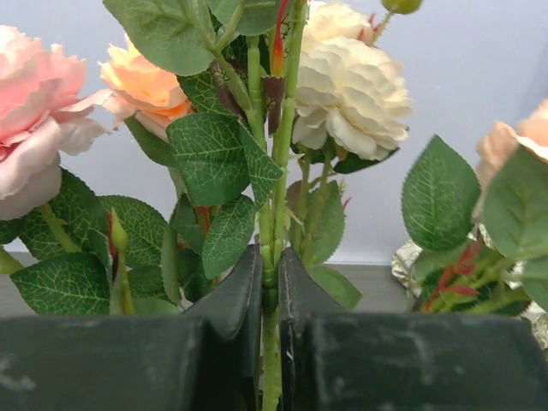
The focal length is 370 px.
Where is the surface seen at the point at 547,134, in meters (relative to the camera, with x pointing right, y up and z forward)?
(0.092, 0.024, 0.123)

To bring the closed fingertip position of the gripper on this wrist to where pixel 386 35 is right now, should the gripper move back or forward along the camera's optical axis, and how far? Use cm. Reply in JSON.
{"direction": "forward", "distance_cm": 40.9}

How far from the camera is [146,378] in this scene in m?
0.03

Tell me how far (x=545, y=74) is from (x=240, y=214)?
25.26 inches

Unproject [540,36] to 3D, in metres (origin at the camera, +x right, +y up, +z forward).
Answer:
(0.395, 0.251, 0.543)

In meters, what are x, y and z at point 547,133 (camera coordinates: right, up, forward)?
(0.092, 0.024, 0.123)

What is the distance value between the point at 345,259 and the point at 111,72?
618 millimetres

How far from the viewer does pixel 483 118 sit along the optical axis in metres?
0.60

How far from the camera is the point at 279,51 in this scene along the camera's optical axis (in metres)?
0.11

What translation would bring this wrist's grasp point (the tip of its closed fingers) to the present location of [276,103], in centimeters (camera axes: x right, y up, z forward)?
(0.3, 5.2, -3.3)

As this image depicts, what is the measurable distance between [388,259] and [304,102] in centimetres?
58.3

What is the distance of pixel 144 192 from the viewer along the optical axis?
2.303ft

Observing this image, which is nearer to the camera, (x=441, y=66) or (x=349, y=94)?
(x=349, y=94)

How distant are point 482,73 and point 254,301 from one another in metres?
0.63

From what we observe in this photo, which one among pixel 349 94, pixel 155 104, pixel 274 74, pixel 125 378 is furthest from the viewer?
pixel 349 94

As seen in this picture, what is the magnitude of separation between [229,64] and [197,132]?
2.5cm

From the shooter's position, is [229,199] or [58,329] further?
[229,199]

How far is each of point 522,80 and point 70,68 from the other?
653 millimetres

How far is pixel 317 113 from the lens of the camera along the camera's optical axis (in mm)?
191

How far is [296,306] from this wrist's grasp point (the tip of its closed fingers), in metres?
0.07

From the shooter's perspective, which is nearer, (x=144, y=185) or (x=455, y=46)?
(x=455, y=46)

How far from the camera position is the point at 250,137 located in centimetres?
11.6

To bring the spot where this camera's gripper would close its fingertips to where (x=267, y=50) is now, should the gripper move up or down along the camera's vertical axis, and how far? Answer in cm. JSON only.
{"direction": "up", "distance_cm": 6.8}

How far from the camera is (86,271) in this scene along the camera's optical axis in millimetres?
145

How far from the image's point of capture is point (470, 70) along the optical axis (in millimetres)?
571

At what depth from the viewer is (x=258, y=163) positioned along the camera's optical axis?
0.12 meters

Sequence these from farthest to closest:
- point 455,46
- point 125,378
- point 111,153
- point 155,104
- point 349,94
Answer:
point 111,153, point 455,46, point 349,94, point 155,104, point 125,378
